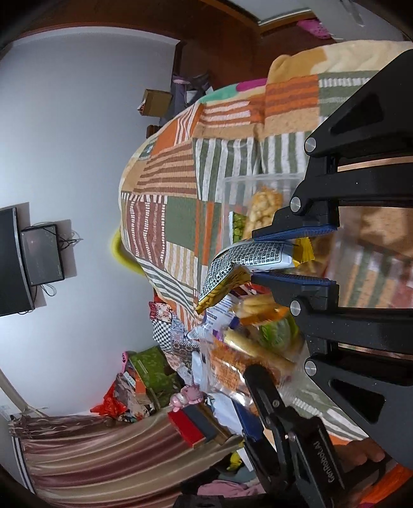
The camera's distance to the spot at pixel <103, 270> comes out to 133.7 cm.
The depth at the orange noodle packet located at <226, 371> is 14.7 cm.
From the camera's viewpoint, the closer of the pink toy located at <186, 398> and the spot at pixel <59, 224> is the pink toy located at <186, 398>.
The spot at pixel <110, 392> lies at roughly 149.3 cm from the camera.
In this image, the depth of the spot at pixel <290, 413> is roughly 7.9 cm.
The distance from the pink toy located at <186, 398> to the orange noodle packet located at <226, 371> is 101.4 cm.
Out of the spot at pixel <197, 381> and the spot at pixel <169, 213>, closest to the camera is the spot at pixel <169, 213>.
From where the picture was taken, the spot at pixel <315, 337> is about 6.3 cm away.
